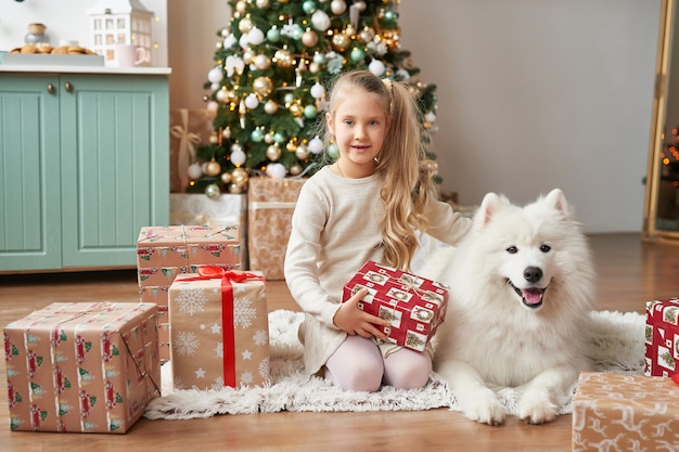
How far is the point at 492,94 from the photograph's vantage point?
16.9 feet

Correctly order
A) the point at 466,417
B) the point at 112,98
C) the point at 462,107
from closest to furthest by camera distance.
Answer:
1. the point at 466,417
2. the point at 112,98
3. the point at 462,107

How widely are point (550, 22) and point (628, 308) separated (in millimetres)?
2752

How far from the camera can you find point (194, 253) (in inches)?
88.7

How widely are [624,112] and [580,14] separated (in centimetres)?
79

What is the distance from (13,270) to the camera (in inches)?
138

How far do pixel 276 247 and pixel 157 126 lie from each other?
81 cm

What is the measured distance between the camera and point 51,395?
1.73m

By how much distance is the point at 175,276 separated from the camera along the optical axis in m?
2.25

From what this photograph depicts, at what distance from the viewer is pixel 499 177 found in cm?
524

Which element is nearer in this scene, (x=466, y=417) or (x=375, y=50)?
(x=466, y=417)

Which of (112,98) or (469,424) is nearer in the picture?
(469,424)

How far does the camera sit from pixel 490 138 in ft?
17.0

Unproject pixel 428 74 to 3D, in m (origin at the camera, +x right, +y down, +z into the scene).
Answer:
(0.59, -1.00, 4.98)

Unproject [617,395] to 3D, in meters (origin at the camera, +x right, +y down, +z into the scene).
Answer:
(0.57, 0.35, 1.55)

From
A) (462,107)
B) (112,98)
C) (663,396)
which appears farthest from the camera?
(462,107)

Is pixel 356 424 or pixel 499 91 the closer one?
pixel 356 424

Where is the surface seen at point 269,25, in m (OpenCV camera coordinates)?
(-0.35, -1.00, 3.76)

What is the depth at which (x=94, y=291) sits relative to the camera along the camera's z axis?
3.41m

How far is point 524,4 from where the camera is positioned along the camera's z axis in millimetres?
5129

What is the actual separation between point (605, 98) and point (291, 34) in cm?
276

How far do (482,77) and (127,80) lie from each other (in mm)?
2543

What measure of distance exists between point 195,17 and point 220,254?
2457mm
